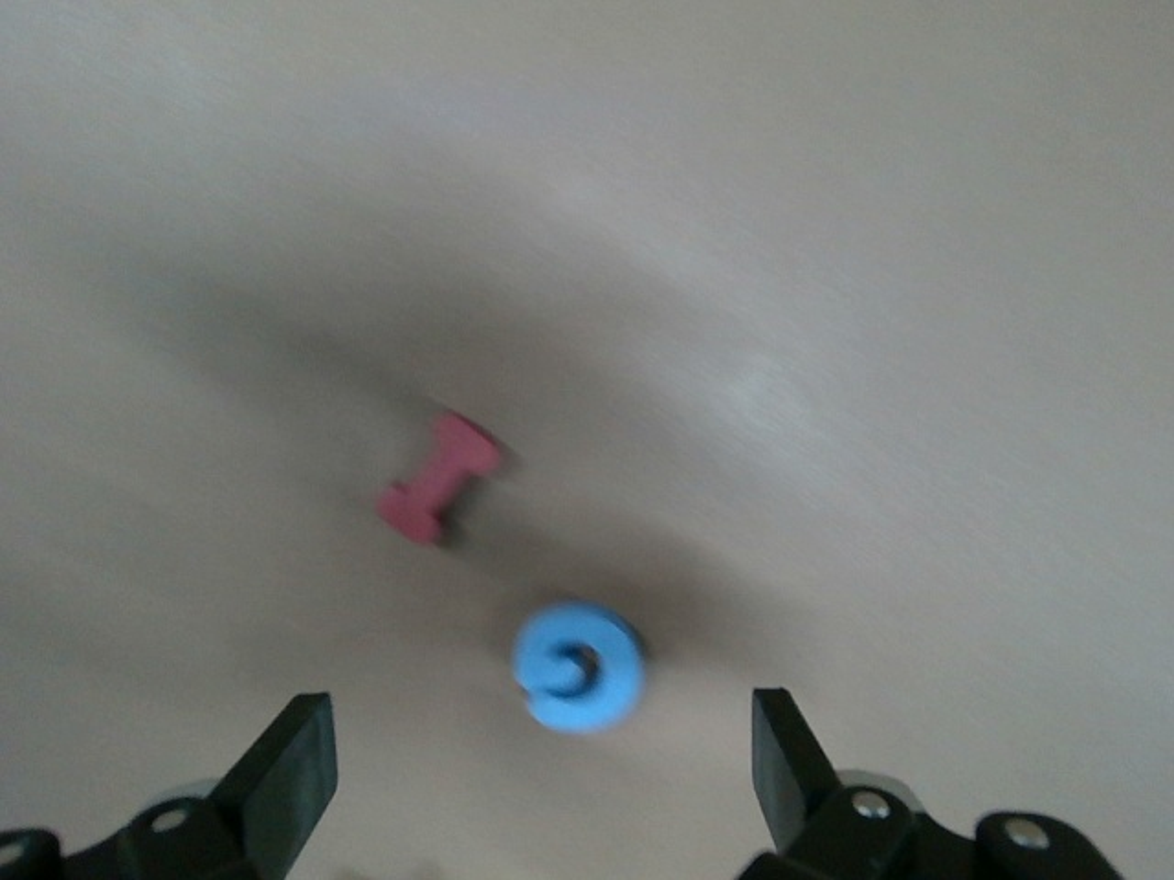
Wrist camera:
the round blue letter at (578, 668) aperture needed: 33 mm
the dark red letter at (441, 479) ↔ the round blue letter at (578, 668) distance: 61 mm
